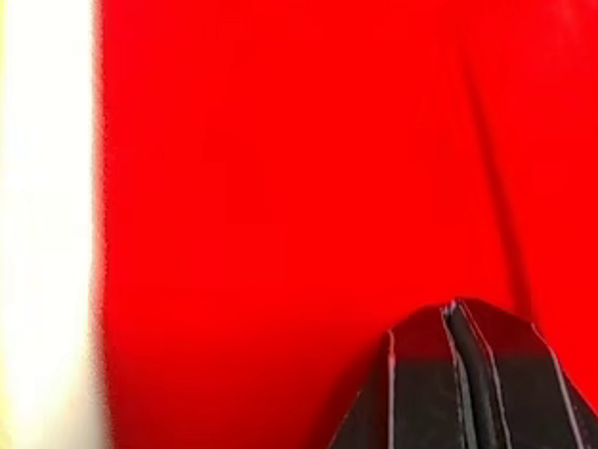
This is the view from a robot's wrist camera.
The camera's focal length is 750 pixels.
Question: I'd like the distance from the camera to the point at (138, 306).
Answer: About 9.7 cm.

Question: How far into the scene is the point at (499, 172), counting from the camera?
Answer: The point at (499, 172) sits about 10.7 cm away.

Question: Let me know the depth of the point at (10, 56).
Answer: It's about 10.2 cm away.

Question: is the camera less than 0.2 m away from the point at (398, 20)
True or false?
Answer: True.

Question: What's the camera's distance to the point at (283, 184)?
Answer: It's 10.4 cm away.

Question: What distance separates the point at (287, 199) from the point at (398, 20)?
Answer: Close to 3.6 cm.

